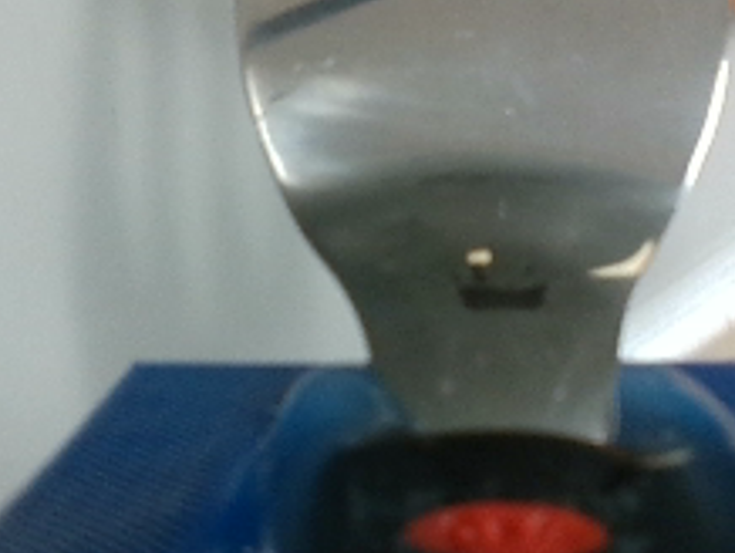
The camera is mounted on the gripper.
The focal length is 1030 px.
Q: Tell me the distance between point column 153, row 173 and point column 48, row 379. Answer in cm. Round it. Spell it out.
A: four centimetres
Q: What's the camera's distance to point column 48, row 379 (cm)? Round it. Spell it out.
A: seventeen centimetres
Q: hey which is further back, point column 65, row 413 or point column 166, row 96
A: point column 166, row 96
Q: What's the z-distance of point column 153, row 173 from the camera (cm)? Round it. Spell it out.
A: nineteen centimetres
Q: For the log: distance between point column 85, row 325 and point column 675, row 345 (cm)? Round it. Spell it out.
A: ten centimetres
